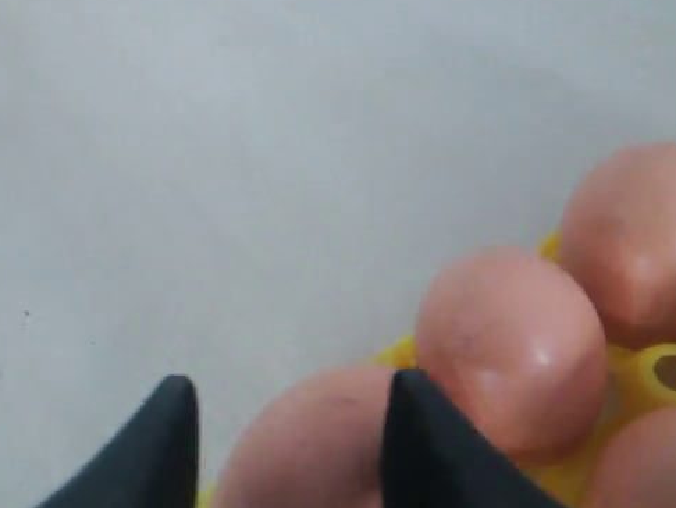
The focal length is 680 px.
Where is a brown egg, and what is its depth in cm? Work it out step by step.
Pixel: (511, 338)
Opposite edges: (445, 269), (593, 426)
Apparent span = √((593 − 445)² + (426 − 269)²) = 216 px
True span ≈ 4.5 cm
Depth = focal length × true span / apparent span = 680 × 4.5 / 216 = 14.2 cm
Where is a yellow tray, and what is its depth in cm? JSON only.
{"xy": [665, 373], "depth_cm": 14.9}
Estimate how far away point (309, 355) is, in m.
0.23
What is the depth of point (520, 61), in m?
0.32
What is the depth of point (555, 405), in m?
0.14
